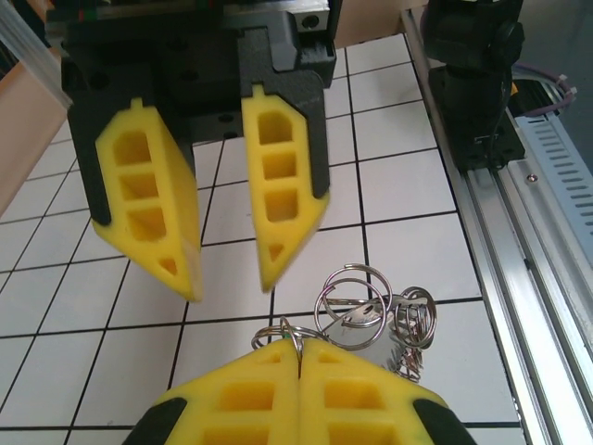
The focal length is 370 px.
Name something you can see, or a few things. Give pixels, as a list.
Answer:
- small steel split ring [281,330]

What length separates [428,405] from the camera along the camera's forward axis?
0.202ft

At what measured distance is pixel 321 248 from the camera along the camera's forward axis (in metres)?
0.40

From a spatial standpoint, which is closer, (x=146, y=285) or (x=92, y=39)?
(x=92, y=39)

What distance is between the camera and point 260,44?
0.11m

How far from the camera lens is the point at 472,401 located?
28.0 cm

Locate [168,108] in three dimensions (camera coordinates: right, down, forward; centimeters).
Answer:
(-4.4, -4.1, 12.8)

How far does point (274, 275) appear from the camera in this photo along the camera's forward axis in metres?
0.12

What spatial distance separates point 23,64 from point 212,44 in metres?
0.85

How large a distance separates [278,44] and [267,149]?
33 mm

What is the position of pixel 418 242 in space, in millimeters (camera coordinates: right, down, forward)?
(126, 18, 374)

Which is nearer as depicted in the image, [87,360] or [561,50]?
[87,360]

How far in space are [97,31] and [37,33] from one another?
0.82m

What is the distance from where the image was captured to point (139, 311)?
41.8cm

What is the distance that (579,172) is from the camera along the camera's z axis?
0.37 metres

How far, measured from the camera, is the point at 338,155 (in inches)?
18.98

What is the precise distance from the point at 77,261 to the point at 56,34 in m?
0.45

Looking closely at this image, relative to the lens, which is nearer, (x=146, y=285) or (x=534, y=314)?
(x=534, y=314)
